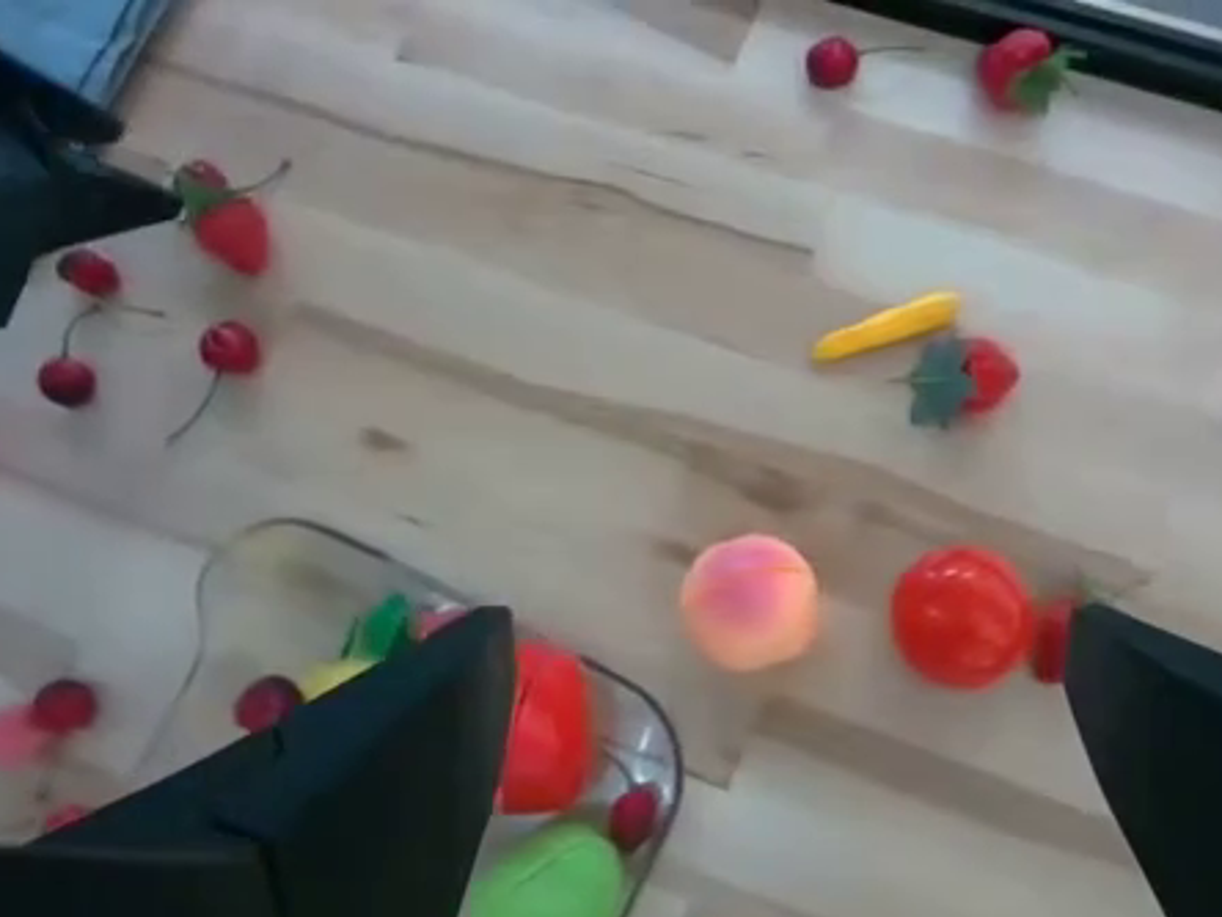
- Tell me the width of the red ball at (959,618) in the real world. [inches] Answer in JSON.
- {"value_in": 2.0}
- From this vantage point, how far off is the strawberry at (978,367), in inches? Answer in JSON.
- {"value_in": 14.1}
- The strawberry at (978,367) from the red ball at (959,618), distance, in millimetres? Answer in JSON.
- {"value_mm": 101}
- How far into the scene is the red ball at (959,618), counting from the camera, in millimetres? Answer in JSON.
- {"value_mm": 333}
